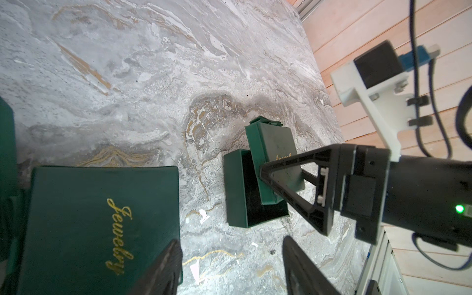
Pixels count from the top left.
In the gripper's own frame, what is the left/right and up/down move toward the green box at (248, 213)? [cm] 1.9 centimetres to the right / 6.0 centimetres down
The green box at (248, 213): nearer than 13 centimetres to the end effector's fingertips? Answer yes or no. Yes
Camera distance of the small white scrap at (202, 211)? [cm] About 18.2 centimetres
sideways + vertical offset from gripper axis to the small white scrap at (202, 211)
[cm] 3.2 centimetres to the left / 5.0 centimetres down
